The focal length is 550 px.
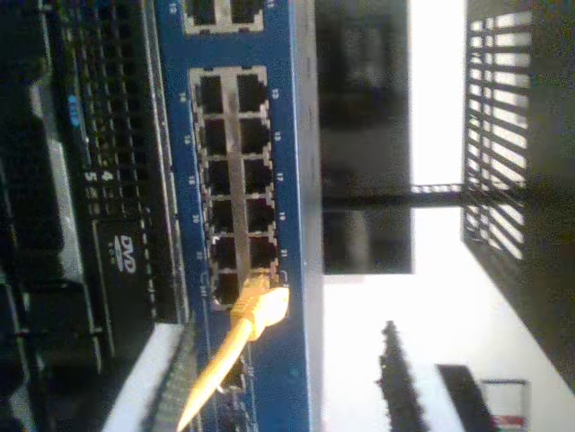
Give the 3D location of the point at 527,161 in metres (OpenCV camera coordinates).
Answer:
(0.167, -0.038, 0.394)

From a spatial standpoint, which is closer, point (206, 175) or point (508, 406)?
point (206, 175)

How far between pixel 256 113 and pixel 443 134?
255.1 cm

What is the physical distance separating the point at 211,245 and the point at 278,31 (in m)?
0.077

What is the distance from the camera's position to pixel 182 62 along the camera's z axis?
0.179 m

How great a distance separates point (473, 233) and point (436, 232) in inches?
95.59

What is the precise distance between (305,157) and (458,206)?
712mm

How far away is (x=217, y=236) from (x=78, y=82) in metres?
0.068

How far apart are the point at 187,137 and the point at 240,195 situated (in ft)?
0.088

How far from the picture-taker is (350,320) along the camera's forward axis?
300.9 cm

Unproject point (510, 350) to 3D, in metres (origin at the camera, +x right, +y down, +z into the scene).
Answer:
(1.132, 0.712, 2.883)

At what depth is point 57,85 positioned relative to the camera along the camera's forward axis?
0.558 ft

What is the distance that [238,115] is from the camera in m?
0.184

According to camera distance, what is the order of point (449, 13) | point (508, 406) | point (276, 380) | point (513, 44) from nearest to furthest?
point (276, 380) < point (513, 44) < point (449, 13) < point (508, 406)

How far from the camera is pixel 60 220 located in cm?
18.2

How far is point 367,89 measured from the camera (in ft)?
8.771

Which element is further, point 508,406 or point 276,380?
point 508,406

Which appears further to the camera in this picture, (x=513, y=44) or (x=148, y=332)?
(x=513, y=44)

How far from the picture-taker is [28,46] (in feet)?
0.548

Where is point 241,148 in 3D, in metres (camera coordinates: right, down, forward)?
(-0.018, -0.022, 0.187)

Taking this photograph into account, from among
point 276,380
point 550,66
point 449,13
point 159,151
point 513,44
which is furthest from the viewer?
point 449,13

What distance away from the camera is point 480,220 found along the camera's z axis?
0.539 metres

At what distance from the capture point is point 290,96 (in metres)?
0.181
